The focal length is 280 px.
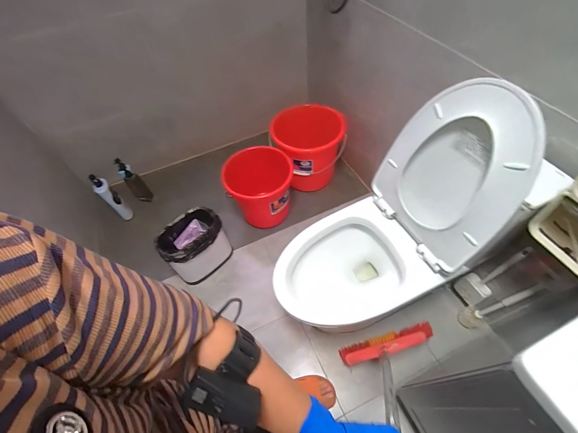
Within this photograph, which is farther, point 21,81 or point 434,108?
point 21,81

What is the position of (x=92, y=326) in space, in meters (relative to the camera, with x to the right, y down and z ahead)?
(-0.134, 0.075, 0.190)

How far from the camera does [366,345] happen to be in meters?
0.983

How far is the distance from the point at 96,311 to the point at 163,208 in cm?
152.5

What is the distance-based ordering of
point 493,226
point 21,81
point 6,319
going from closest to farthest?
point 6,319
point 493,226
point 21,81

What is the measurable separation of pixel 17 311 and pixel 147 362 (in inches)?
4.26

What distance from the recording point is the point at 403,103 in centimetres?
131.5

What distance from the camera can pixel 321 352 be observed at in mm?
1087

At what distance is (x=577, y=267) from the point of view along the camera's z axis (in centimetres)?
62.1

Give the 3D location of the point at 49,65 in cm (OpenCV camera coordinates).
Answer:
(-88.6, -56.1, 104.6)

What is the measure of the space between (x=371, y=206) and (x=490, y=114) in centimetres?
46.4

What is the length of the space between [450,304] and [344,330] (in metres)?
0.462

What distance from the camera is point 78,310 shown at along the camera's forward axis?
184 millimetres

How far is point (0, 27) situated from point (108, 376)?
1379mm

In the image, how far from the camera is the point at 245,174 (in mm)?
1395

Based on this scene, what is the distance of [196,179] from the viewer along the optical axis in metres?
1.691

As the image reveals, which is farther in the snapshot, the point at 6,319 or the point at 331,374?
the point at 331,374

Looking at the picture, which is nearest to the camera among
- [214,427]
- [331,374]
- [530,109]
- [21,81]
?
[214,427]

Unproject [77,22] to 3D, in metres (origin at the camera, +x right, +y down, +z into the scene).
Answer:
(-0.655, -0.603, 0.876)

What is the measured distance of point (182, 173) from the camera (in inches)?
66.68

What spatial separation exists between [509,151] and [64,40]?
4.374 feet

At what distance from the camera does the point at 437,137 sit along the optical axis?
727 millimetres

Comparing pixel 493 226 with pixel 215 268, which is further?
pixel 215 268
